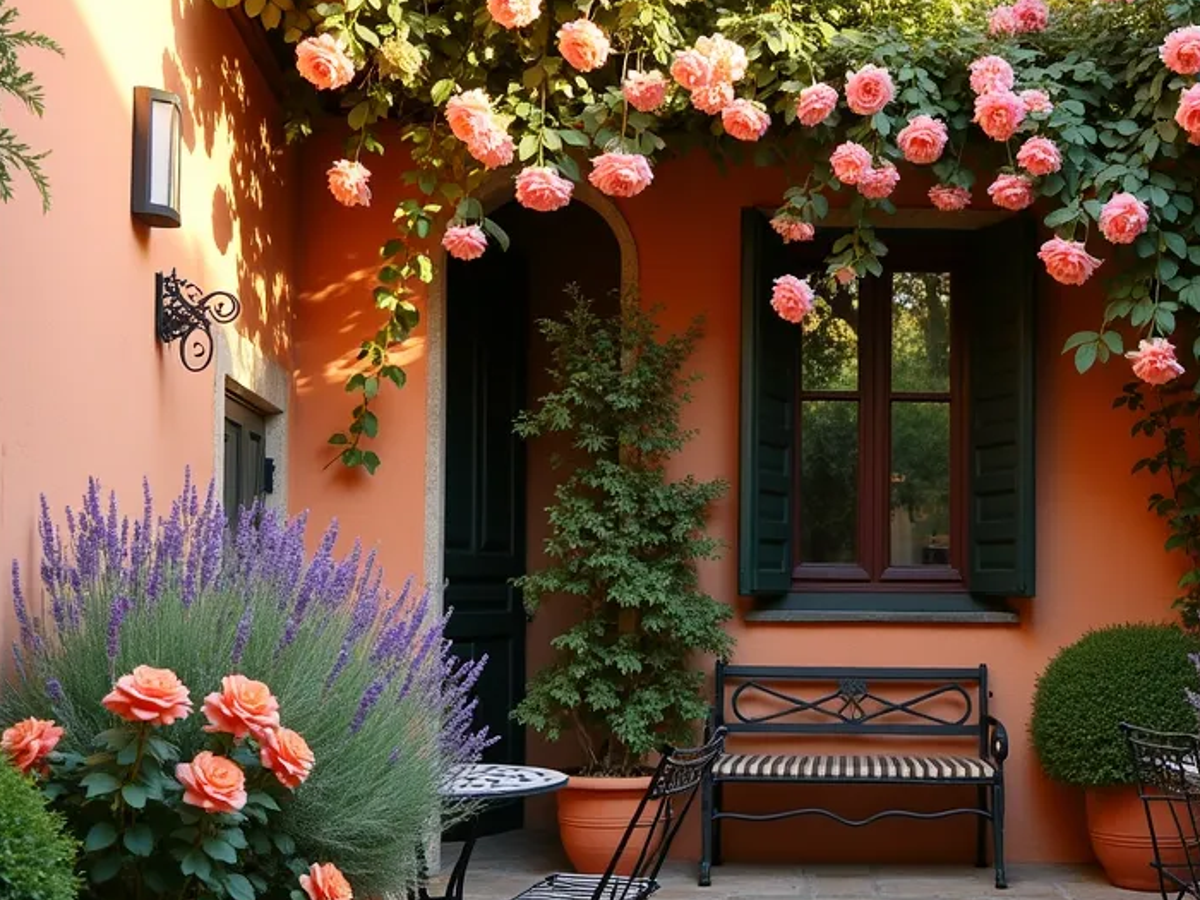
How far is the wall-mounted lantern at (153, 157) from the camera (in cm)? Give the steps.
Endpoints: (157, 88), (155, 226)
Actual span ≈ 37.9 cm
Span in the image = √((157 - 155)² + (226 - 88)²) = 138 px
Focal length ≈ 1580 px
Distance from the camera = focal length · actual span / span in the image = 1580 · 37.9 / 138 = 433.9 cm
